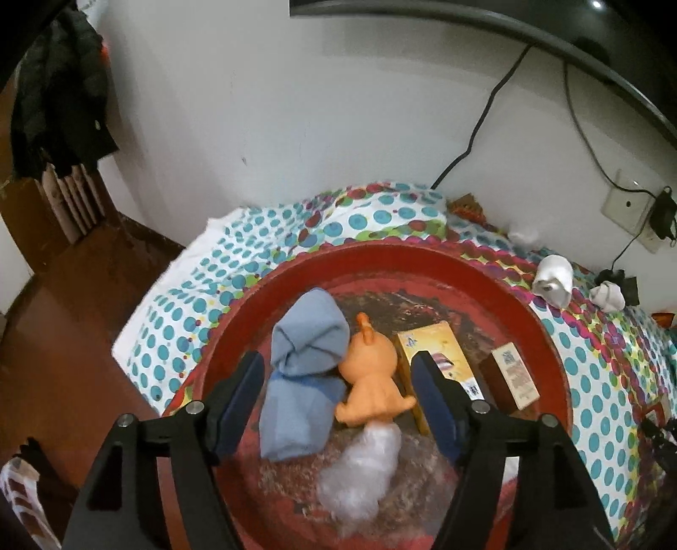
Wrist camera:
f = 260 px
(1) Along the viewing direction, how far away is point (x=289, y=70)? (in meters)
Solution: Approximately 0.352m.
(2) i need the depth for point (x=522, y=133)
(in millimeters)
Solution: Its depth is about 259mm.
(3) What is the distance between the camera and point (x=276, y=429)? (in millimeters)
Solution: 156mm, roughly.
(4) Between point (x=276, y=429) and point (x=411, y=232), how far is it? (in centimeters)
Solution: About 27.7cm.
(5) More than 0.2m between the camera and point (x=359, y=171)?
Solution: Yes
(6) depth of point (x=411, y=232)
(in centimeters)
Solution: Estimated at 32.7cm.
